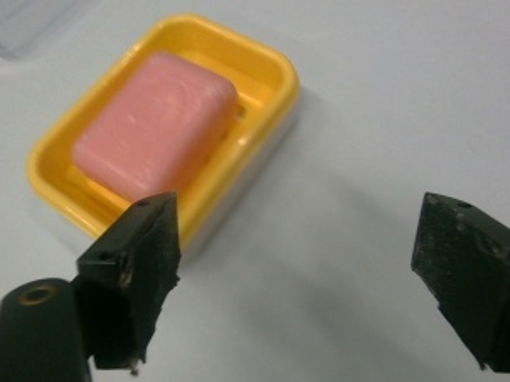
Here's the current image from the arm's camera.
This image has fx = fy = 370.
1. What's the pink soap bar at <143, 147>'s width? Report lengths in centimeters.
~7.5 centimeters
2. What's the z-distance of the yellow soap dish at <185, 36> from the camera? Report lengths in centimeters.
~21.3 centimeters
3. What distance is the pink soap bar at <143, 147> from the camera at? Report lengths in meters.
~0.169 meters
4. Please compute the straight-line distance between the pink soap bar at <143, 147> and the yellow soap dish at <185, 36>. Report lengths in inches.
~3.3 inches
